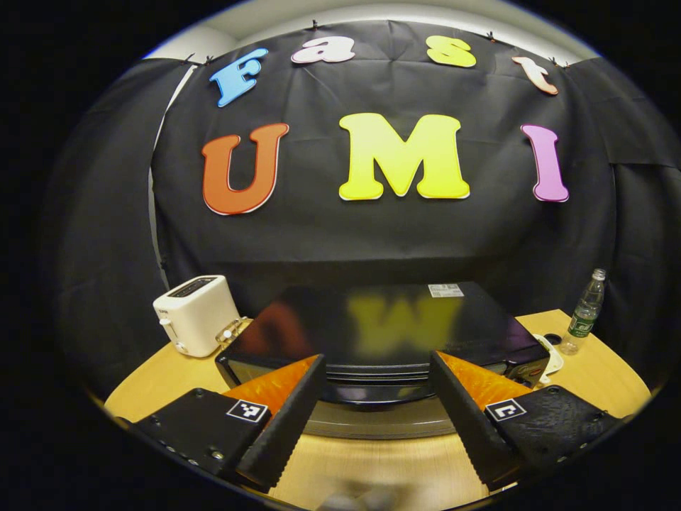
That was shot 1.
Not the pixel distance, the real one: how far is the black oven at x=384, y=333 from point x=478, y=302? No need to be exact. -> 0.13 metres
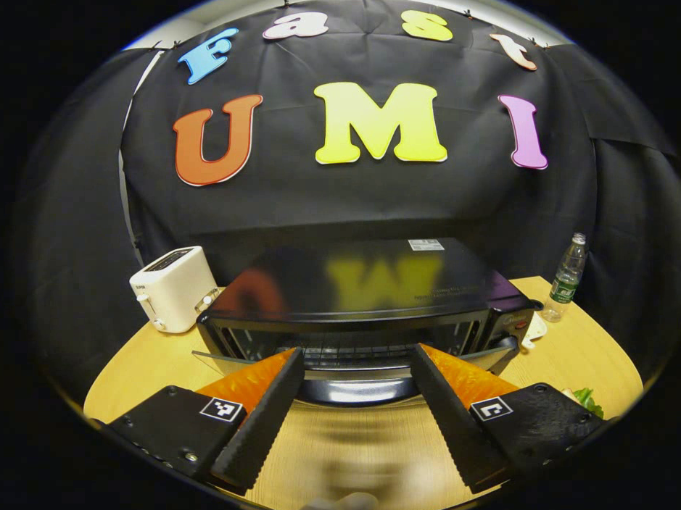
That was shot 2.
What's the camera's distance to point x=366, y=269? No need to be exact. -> 0.24 metres
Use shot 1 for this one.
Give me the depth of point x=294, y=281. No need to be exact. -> 0.59 metres
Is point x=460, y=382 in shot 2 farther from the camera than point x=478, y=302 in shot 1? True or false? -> false
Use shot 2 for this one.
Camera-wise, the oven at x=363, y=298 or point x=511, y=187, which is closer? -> the oven at x=363, y=298
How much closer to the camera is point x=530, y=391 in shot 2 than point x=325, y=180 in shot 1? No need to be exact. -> 0.48 metres
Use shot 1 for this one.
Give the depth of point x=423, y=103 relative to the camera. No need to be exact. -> 0.46 metres
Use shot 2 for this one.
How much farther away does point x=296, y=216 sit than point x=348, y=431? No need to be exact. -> 0.35 metres
